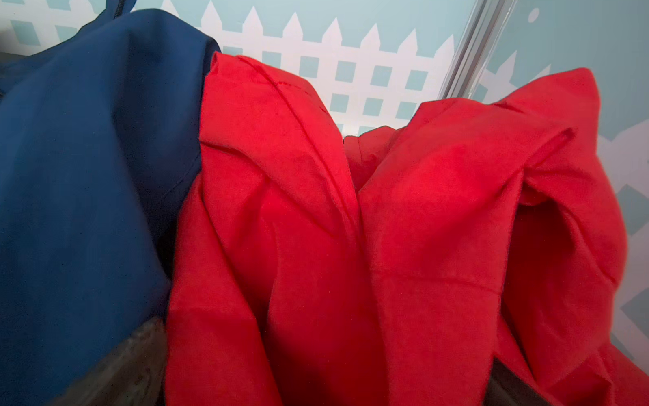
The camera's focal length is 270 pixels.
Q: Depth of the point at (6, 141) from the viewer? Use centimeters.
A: Close to 8.4 cm.
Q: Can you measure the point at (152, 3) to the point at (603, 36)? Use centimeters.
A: approx 52.4 cm
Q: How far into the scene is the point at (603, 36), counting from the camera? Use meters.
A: Estimated at 0.262 m.
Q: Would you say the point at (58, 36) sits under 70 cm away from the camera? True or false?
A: true
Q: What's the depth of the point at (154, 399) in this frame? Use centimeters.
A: Around 8.8 cm.
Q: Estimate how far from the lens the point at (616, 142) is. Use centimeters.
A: I'd say 25.1 cm.
